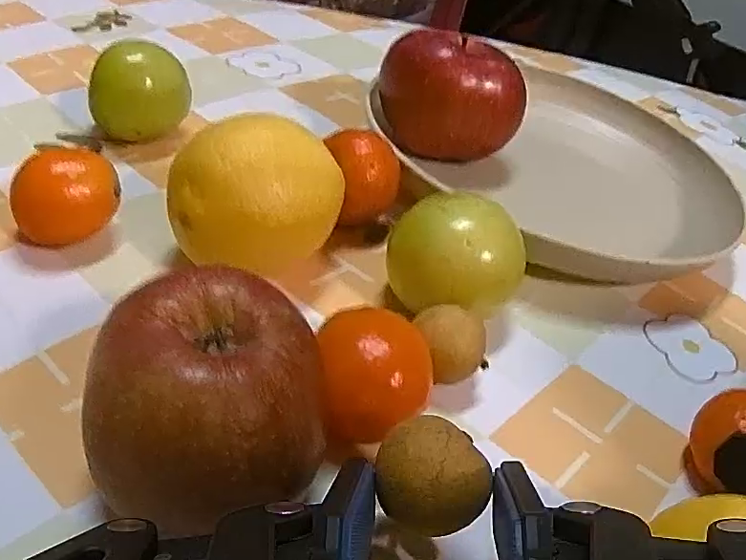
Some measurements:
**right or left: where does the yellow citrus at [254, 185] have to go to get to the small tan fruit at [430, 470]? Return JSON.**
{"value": "right"}

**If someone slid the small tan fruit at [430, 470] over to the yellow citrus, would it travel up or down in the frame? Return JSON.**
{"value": "up"}

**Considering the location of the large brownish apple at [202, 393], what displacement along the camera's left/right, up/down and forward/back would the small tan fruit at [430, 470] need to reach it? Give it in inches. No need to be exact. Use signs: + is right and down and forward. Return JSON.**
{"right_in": -2, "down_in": -1, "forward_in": 0}

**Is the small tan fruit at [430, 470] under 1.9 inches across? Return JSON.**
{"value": true}

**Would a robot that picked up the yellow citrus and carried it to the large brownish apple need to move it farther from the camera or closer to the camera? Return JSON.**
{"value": "closer"}

